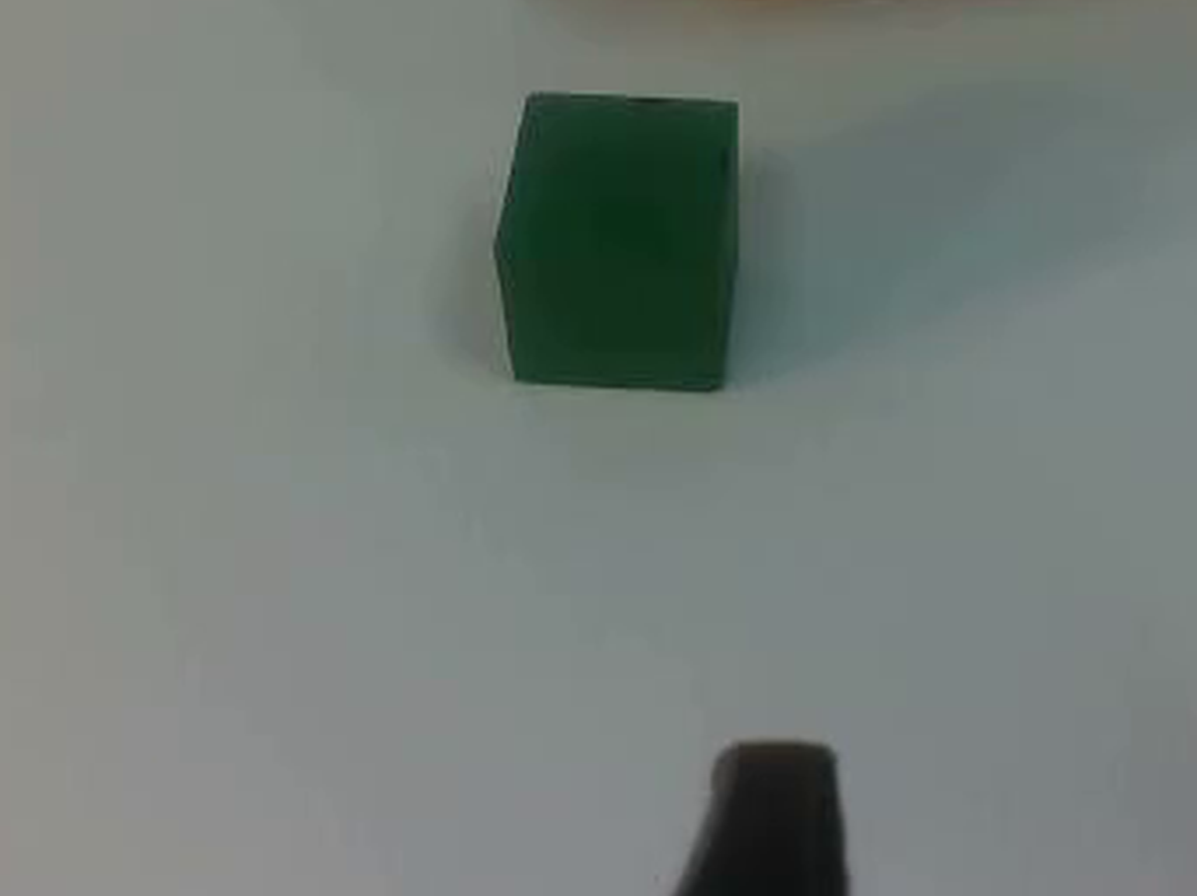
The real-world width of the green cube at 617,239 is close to 52 mm.
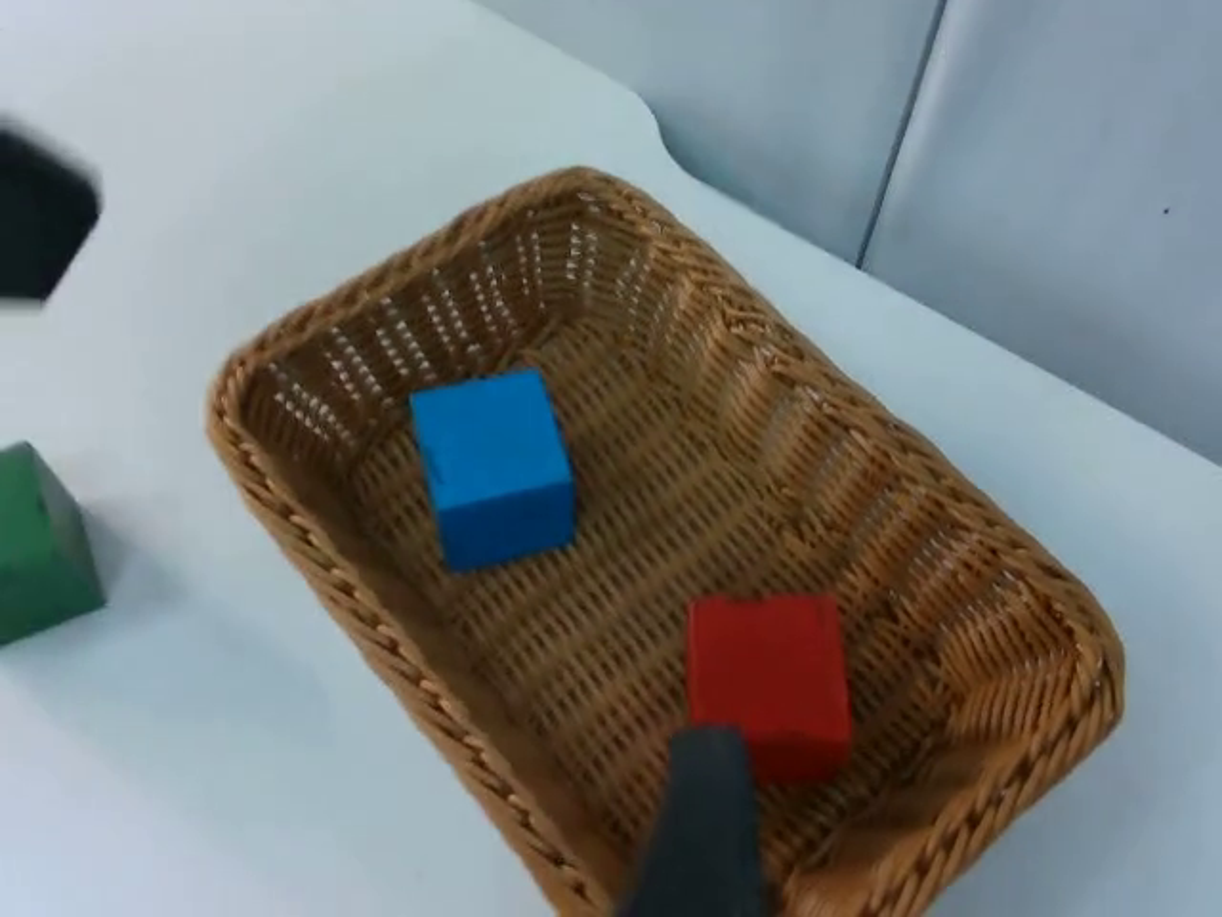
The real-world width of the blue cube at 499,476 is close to 50 mm.
